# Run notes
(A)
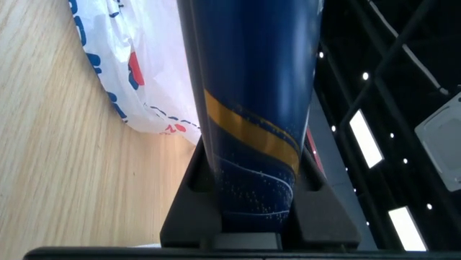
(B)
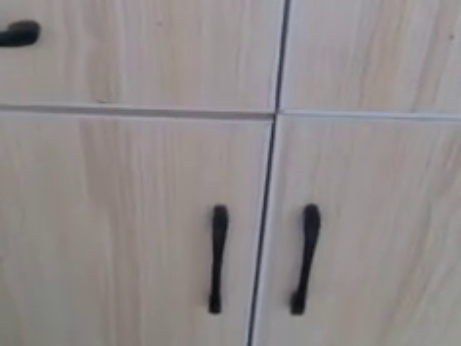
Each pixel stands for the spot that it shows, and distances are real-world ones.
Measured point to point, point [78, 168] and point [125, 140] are 4.7 cm apart.
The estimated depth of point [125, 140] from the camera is 43.1 cm.
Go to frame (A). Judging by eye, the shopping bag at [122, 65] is 14.5 cm from the camera.
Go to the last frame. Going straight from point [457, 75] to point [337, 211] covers 14.0 cm.
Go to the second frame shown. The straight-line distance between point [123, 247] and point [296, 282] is 15.1 cm.
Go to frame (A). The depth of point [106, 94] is 16.2 cm.
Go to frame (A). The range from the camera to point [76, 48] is 13.7 cm.
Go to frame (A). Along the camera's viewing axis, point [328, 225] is 6.8 cm out.
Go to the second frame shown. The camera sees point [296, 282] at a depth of 55.4 cm.
